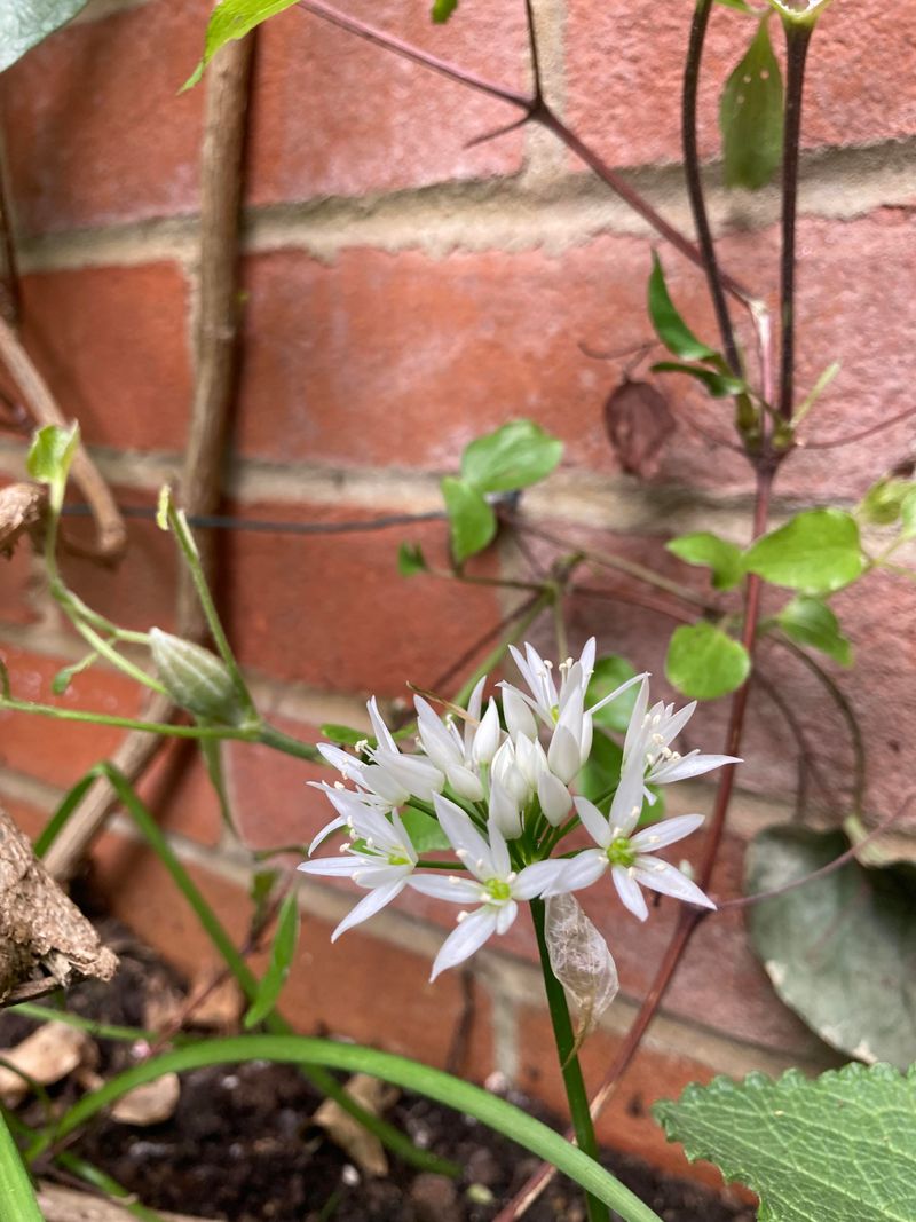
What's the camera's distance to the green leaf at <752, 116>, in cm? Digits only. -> 35.1
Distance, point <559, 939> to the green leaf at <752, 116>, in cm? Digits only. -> 19.8
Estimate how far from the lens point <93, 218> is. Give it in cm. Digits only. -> 49.8
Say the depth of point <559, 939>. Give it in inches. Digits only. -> 10.6
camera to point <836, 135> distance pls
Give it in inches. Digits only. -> 14.1
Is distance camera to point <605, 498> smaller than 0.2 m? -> No
